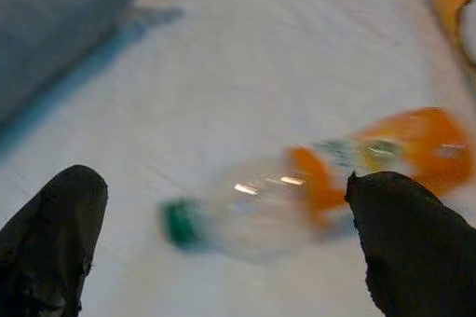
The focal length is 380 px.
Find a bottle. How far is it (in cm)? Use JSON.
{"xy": [270, 204], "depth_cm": 25.4}
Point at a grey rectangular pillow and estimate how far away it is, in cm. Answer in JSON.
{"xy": [1, 9], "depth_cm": 29.7}
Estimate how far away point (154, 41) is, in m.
0.430
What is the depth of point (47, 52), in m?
0.337
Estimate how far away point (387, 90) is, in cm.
31.6
